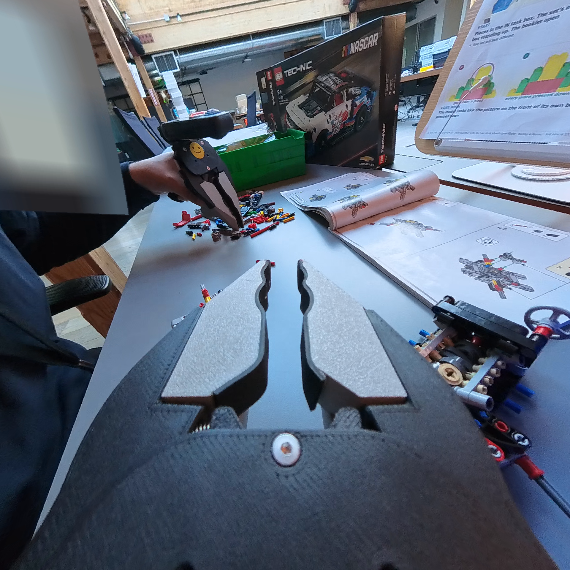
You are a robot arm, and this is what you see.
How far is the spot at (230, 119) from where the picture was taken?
33.8 cm
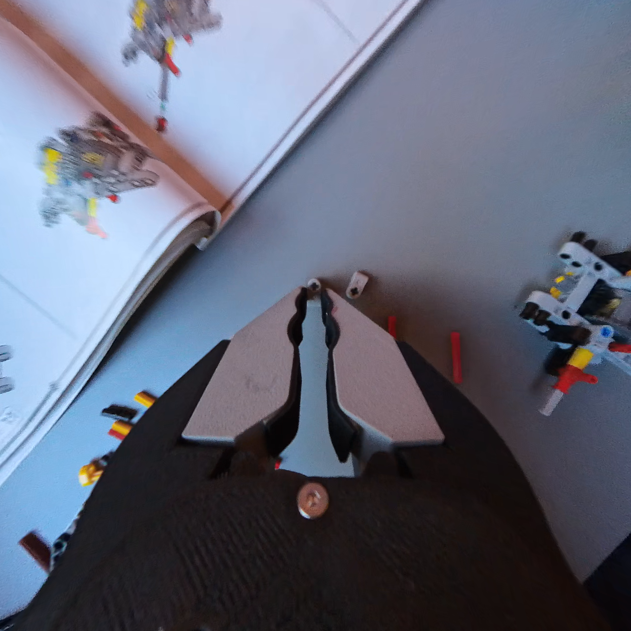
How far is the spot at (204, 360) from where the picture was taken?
8.7 cm
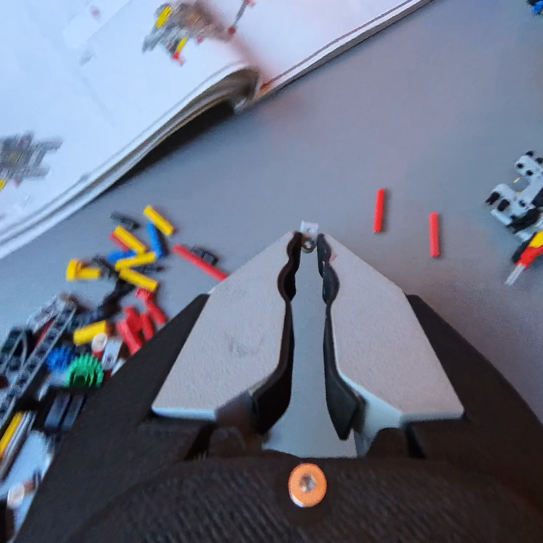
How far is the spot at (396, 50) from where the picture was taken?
23.8 cm
